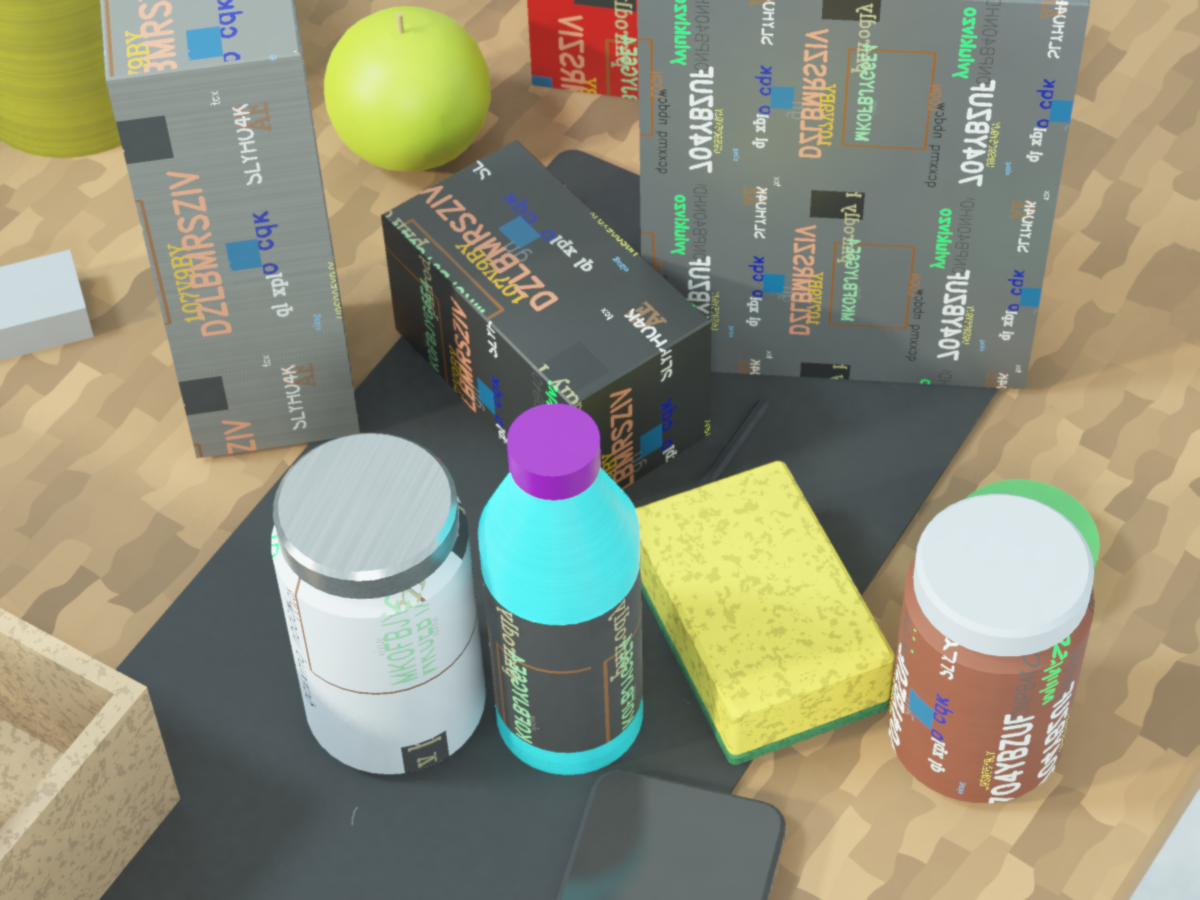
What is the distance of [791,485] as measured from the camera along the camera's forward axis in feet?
3.185

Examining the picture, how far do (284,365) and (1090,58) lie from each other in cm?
41.3

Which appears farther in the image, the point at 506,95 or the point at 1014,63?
the point at 506,95

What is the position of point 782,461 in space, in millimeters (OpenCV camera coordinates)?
(73, 5, 1023)

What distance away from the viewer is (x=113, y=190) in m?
1.129

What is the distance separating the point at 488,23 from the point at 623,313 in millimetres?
264

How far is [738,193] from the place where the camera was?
3.175 feet

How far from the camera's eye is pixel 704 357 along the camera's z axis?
3.249ft

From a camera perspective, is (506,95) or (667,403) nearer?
(667,403)

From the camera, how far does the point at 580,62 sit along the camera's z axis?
45.07 inches

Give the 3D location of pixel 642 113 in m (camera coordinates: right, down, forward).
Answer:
(0.016, -0.124, 0.939)

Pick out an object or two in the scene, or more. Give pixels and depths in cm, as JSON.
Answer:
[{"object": "box", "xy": [233, 216], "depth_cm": 92.6}]

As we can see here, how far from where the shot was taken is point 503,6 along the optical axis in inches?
47.12

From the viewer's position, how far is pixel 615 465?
1000mm

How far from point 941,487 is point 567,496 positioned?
0.242 meters

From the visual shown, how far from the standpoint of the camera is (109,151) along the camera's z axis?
3.752ft

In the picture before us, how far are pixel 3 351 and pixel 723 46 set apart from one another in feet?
1.139

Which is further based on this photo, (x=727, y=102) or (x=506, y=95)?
(x=506, y=95)
